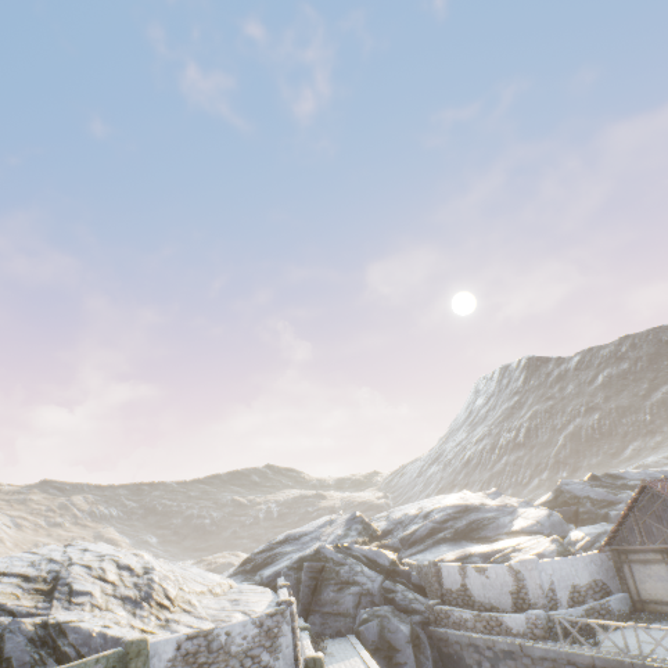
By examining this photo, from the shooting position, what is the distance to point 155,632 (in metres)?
16.1

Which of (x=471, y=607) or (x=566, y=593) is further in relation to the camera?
(x=471, y=607)

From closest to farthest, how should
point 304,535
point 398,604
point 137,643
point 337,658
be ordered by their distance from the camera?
point 137,643 → point 337,658 → point 398,604 → point 304,535

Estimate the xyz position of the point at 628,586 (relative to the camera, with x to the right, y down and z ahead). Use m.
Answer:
(14.03, 12.31, 20.50)

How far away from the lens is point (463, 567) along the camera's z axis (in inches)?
890

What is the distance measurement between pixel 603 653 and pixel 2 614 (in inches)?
909

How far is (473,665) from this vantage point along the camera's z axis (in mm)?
19811

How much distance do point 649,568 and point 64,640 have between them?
2446cm

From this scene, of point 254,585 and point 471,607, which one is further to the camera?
point 254,585

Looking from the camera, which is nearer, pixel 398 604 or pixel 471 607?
pixel 471 607

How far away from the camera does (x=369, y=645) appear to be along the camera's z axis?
21.1 metres

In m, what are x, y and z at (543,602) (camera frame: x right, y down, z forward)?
(9.38, 12.22, 19.01)

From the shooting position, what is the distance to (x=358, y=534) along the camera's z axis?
32838 mm

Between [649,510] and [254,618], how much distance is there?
1827 centimetres

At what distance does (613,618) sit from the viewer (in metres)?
18.9

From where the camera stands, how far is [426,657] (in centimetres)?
2100

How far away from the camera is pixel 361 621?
22.4 m

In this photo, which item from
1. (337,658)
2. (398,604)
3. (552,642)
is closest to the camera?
(552,642)

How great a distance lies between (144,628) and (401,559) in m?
17.2

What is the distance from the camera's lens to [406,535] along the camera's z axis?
3411 centimetres

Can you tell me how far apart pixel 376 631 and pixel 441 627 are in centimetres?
347

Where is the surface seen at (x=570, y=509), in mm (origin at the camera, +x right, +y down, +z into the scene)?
(20462, 15692, 37854)

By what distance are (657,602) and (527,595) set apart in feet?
19.0
